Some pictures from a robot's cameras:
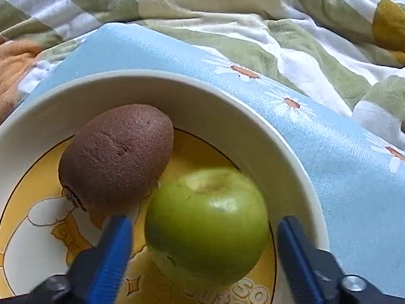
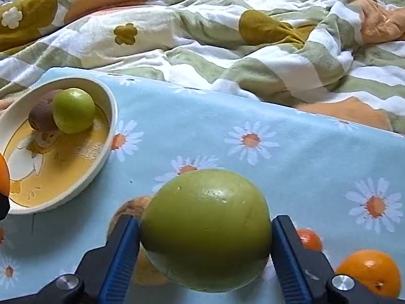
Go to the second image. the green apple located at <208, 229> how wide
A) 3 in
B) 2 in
B
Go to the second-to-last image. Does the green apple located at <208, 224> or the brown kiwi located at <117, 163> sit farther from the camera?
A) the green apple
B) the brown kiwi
B
